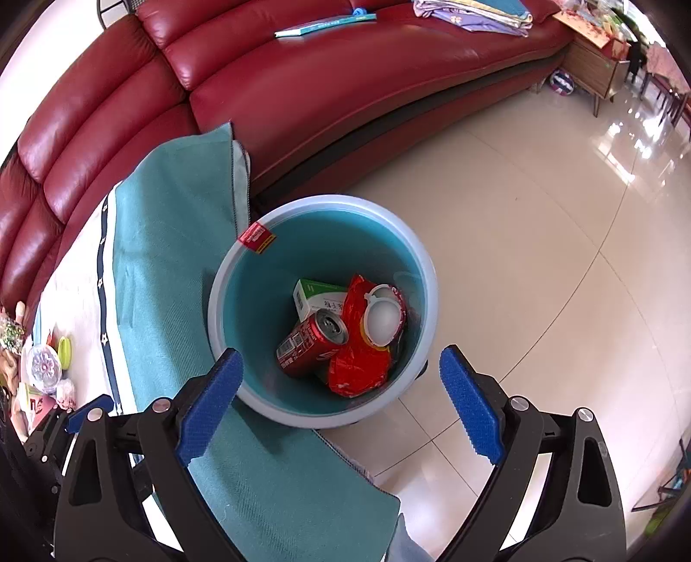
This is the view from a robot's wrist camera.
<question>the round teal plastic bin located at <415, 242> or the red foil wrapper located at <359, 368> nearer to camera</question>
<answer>round teal plastic bin</answer>
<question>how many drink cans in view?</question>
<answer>One</answer>
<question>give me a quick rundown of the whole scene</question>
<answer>The gripper is over a round teal bin holding a drink can, a red packet and other rubbish, next to a table with a teal cover. Behind it is a red couch with folded fabric on it. The floor is shiny pale tile, with a small wooden cabinet and some clutter in the far corner.</answer>
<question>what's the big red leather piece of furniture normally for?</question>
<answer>Sitting or lounging on</answer>
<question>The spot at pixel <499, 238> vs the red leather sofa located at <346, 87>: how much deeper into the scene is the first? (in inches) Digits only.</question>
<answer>9.1</answer>
